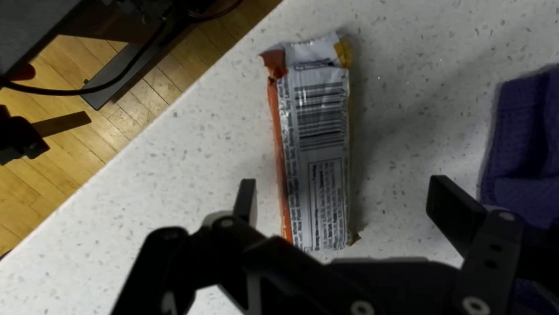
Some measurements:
object length the bar: 0.11 metres
depth reading for the bar: 0.16 metres
true width of the bar: 0.04 metres
